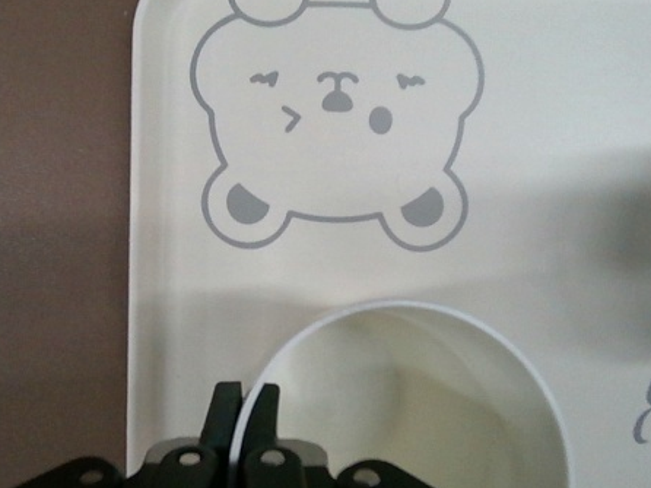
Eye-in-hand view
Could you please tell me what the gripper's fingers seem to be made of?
Black plastic, it seems.
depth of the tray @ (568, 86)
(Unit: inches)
8.1 in
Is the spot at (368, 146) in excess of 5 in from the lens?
yes
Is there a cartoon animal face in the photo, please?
Yes, there is a cartoon animal face drawn in grey.
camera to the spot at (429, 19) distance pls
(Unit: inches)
7.9 in
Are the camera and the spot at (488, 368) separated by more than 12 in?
no
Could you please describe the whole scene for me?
A black gripper is holding the rim of a white, round, open container above a pale surface with rounded corners. The surface has a grey cartoon bear printed on it, which appears upside down from this view. A plain brown surface is visible along the left side.
